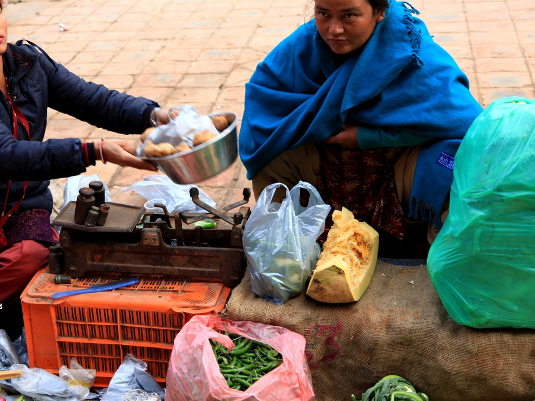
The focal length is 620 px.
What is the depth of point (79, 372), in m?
2.668
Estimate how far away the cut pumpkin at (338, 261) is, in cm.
253.3
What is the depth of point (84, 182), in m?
3.720
